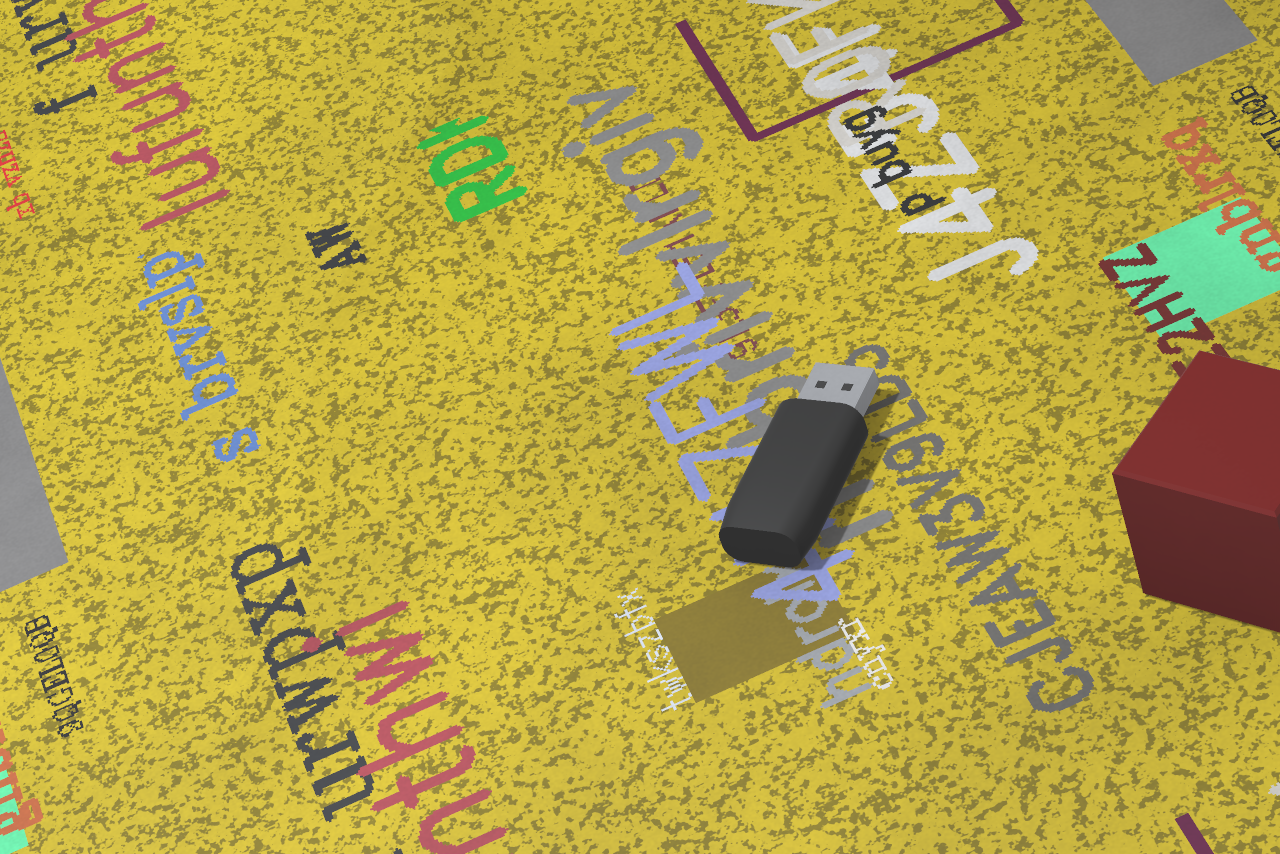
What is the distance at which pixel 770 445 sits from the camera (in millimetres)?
709

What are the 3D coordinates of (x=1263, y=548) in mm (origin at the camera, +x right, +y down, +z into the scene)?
(102, 20, 643)

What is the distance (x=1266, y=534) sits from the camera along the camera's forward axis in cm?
64.0

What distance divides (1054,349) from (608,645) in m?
0.100

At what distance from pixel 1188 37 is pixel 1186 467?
15.4 centimetres

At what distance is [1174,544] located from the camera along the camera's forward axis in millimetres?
657

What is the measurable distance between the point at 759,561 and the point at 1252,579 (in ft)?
0.311

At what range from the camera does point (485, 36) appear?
839 millimetres

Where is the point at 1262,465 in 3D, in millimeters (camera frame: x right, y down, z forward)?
(102, 6, 644)

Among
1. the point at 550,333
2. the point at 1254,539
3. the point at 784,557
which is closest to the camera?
the point at 1254,539

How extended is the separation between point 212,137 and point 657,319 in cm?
13.1

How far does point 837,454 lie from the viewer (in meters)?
0.705

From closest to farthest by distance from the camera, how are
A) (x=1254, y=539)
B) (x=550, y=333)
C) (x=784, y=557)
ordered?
(x=1254, y=539), (x=784, y=557), (x=550, y=333)

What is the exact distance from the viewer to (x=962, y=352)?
0.728 meters

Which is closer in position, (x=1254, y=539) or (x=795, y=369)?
(x=1254, y=539)

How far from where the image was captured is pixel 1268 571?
2.122 ft

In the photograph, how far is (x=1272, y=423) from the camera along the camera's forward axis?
65.0cm

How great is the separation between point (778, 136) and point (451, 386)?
86 mm

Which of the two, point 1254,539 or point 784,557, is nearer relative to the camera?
point 1254,539

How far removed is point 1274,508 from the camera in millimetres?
636

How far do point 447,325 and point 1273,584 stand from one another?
19.5 cm

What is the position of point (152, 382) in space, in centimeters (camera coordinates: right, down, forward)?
(-9.7, -0.9, 78.5)

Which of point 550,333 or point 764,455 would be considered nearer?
point 764,455
